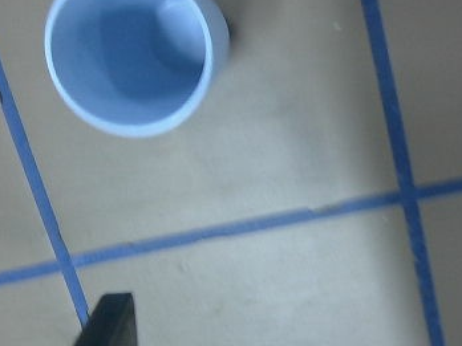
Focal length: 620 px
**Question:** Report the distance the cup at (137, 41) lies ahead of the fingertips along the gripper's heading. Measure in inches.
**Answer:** Roughly 9 in.

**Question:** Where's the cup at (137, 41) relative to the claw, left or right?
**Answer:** Should be left.

